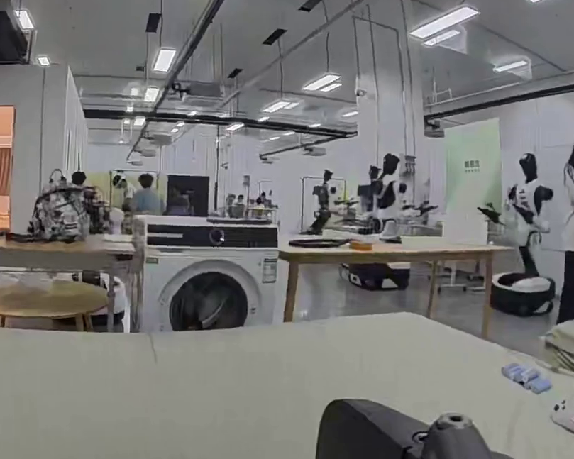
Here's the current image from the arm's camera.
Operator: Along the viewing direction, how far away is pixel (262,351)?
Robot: 1052 millimeters
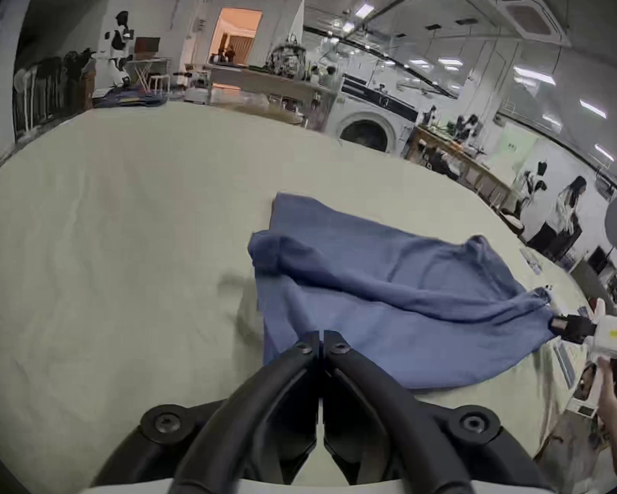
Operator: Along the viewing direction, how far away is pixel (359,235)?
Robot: 340 millimeters
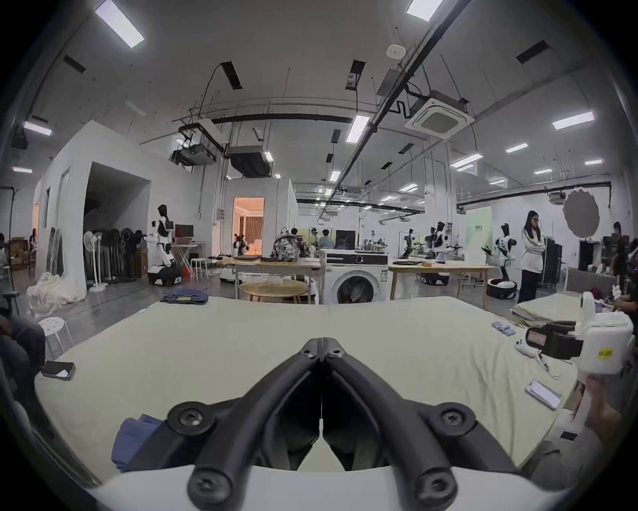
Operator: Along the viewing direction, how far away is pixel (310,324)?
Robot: 858 millimeters
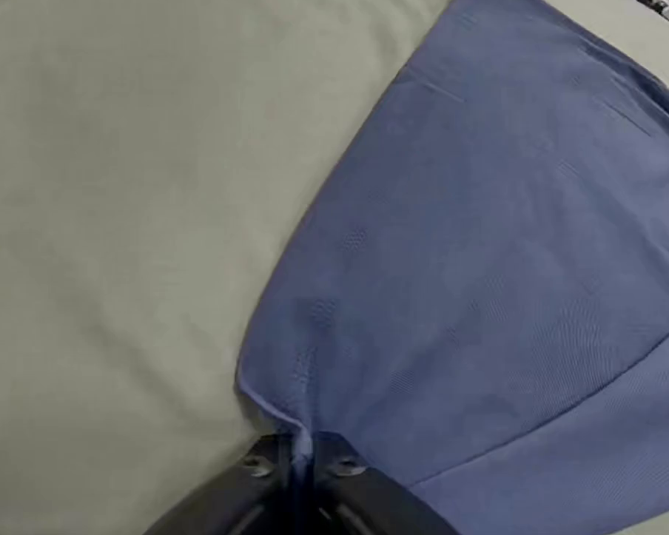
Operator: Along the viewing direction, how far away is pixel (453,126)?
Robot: 193 millimeters
